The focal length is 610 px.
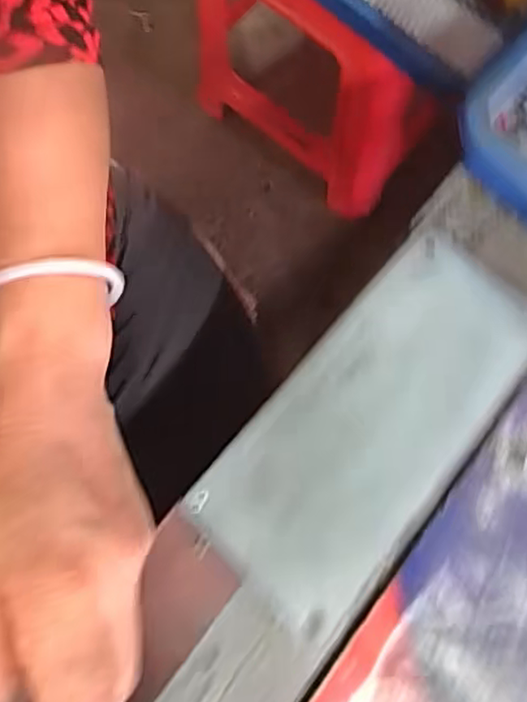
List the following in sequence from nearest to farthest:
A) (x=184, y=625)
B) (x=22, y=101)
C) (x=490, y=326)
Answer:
(x=22, y=101) < (x=490, y=326) < (x=184, y=625)

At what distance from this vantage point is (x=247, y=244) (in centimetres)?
102.8

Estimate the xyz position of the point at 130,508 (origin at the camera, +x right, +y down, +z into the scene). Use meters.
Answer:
(-0.048, 0.050, 0.270)

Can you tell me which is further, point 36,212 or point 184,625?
point 184,625

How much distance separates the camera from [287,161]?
3.257 feet

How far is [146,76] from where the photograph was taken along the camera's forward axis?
1026 mm

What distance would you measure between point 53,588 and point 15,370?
7.6 cm

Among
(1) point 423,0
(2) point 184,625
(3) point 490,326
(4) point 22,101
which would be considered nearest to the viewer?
(4) point 22,101

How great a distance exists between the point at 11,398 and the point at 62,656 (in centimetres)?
8.5

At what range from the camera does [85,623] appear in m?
0.243

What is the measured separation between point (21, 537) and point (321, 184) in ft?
2.780

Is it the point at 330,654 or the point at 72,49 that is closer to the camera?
the point at 72,49

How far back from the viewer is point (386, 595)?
35.1cm

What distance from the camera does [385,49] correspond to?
48.9 cm

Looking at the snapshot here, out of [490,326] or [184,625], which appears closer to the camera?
[490,326]

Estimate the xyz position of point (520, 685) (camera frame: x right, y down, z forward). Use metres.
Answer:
(0.130, 0.150, 0.348)

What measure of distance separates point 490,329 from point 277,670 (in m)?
0.195

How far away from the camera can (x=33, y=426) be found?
25.7cm

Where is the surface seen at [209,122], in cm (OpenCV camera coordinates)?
(-9.4, -40.7, 100.0)

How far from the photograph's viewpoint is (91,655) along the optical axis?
245 millimetres

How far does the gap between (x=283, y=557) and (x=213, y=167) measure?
2.589 feet

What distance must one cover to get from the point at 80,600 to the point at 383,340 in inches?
7.18

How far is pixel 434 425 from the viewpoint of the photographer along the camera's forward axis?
13.53 inches
